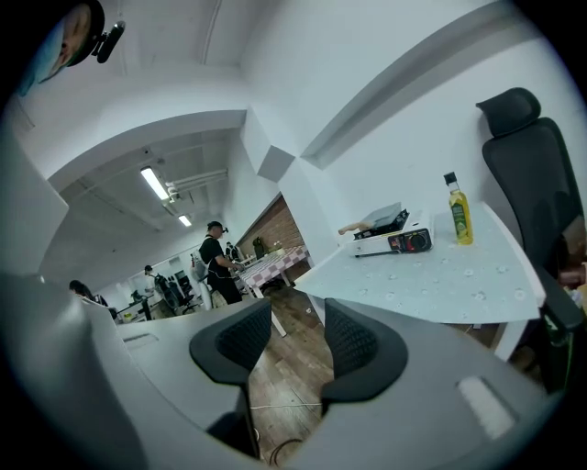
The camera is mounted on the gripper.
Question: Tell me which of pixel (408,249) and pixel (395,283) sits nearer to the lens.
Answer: pixel (395,283)

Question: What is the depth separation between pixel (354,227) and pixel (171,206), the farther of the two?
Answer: 2433 mm

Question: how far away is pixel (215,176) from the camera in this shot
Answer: 2696 mm

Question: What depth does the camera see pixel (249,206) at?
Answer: 2336 mm

